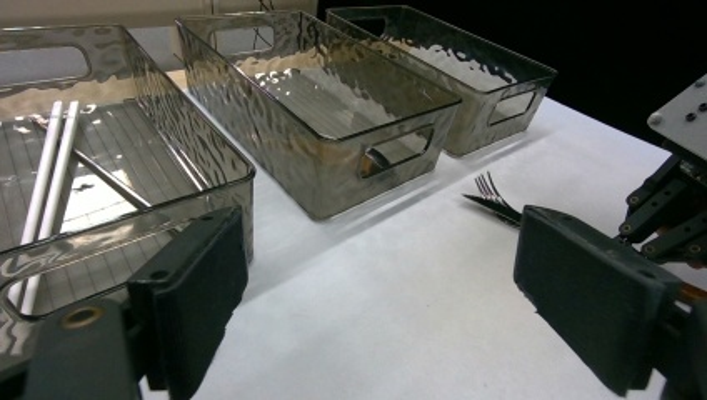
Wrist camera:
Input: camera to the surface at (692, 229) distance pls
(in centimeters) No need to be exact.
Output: That's 23 centimeters.
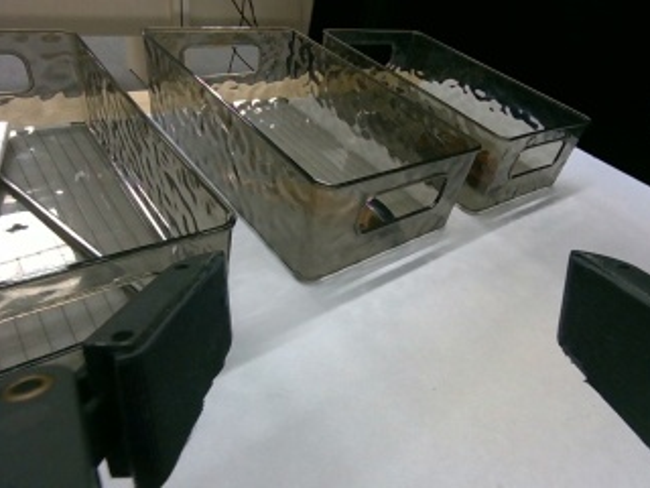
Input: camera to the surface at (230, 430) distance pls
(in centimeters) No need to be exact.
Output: That's 21 centimeters.
